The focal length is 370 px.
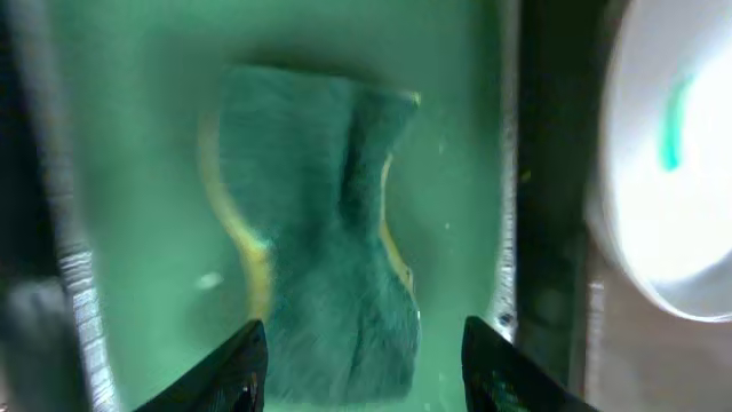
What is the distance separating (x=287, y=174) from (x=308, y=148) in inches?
0.50

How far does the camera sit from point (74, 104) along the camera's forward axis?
0.126 m

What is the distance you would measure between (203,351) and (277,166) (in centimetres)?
8.2

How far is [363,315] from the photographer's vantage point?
14.5 cm

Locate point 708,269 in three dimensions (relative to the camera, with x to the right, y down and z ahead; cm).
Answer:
(18.4, 3.4, 19.9)

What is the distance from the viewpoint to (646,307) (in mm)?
208

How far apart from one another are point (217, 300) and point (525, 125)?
0.493 ft

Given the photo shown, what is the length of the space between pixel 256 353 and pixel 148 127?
0.093 metres

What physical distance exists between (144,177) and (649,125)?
0.215 meters

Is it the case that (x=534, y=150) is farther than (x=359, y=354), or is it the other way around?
(x=534, y=150)

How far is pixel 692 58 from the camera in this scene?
0.173 m

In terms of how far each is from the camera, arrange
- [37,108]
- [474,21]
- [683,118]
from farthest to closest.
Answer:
[683,118] > [474,21] > [37,108]

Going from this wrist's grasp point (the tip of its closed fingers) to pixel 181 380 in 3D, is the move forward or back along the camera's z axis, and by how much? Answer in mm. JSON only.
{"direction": "back", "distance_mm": 30}

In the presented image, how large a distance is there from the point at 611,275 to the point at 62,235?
0.821 ft

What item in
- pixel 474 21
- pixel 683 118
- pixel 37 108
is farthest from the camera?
pixel 683 118

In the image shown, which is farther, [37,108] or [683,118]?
[683,118]

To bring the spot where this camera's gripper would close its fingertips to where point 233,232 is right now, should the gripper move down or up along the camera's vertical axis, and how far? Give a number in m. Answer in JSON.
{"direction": "up", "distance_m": 0.023}

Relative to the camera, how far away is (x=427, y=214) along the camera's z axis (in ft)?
0.532

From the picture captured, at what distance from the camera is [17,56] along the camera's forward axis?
4.72 inches

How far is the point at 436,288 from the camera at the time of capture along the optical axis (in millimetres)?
169

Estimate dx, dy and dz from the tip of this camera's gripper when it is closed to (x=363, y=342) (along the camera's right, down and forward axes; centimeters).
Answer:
(-0.1, 1.9, 5.0)

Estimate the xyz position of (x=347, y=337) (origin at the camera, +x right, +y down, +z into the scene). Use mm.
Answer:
(-8, 51, 144)

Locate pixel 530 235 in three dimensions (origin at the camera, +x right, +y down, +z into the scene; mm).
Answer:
(77, 14, 176)

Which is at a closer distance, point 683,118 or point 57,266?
point 57,266

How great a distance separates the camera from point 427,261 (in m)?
0.166

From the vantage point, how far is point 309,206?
143 millimetres

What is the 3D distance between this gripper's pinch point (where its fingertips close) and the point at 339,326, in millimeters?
51
